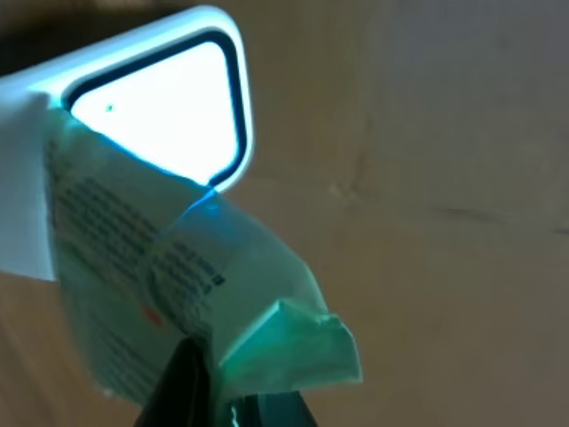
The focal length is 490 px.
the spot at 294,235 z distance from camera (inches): 14.4
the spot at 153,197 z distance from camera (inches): 4.2
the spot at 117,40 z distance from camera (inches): 6.4
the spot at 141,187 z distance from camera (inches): 4.4
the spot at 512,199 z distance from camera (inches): 11.2
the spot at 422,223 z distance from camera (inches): 12.4
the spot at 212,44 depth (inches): 7.6
